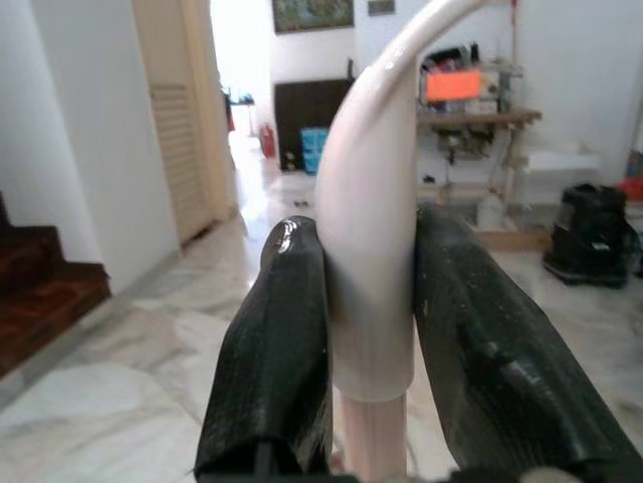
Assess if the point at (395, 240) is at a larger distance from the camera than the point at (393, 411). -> No.
